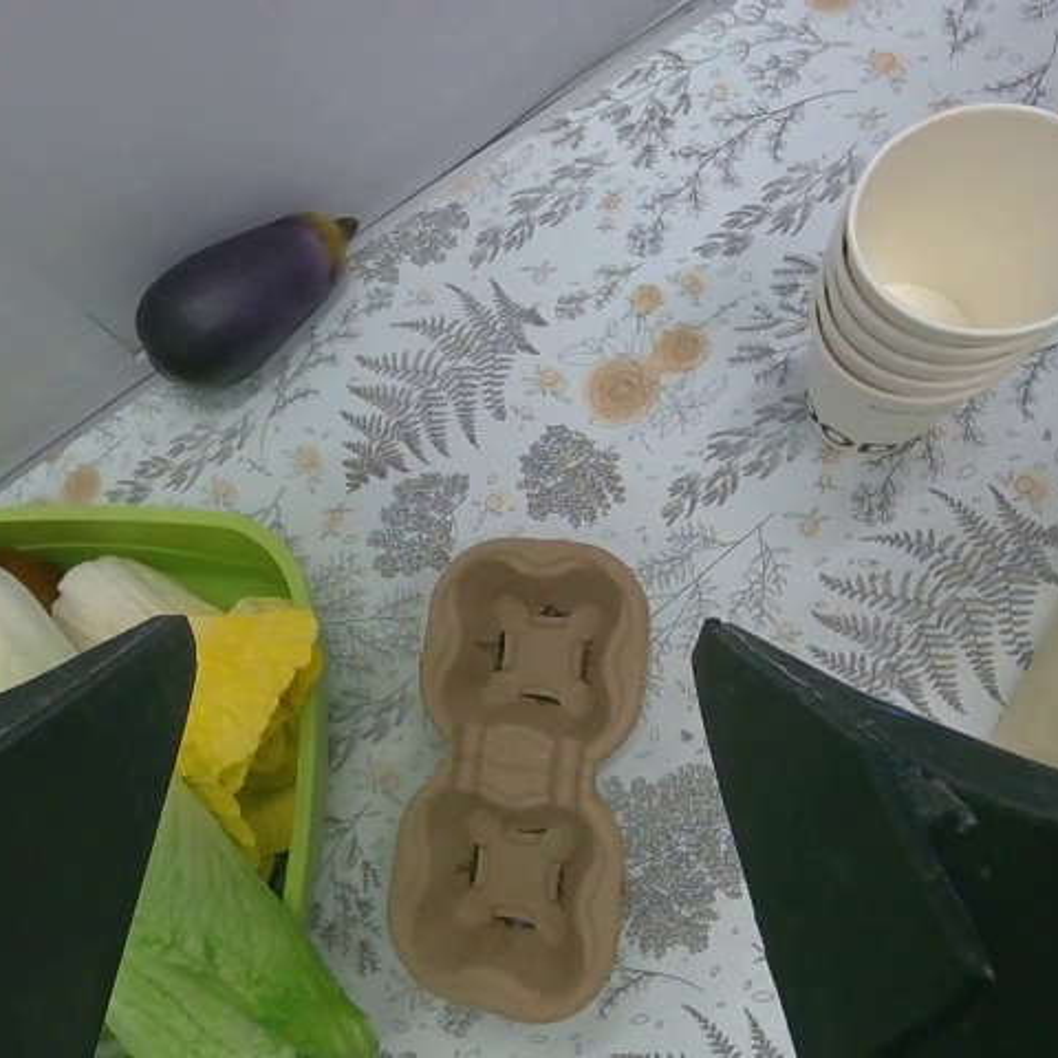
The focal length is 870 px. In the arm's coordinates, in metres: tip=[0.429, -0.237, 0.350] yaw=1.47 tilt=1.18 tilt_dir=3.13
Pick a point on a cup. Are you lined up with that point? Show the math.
Cup: pixel (990, 219)
Spot straight below the gripper: (571, 740)
Offset right in the picture ≈ 0.175 m
Offset up in the picture ≈ 0.186 m
Picture right, in the arm's axes = (cos(yaw), sin(yaw)) = (cos(1.47), sin(1.47)) = (0.101, 0.995)
Picture up, in the arm's axes = (-sin(yaw), cos(yaw)) = (-0.995, 0.101)
Move = offset right × picture right + offset up × picture up = 0.175 × (0.101, 0.995) + 0.186 × (-0.995, 0.101) = (-0.167, 0.193) m
Goal = tip + move = (0.429, -0.237) + (-0.167, 0.193) = (0.262, -0.044) m
Length of the move = √((-0.167)² + 0.193²) = 0.255 m
Lined up (within 0.02 m)? 0.255 ≥ 0.02, so no
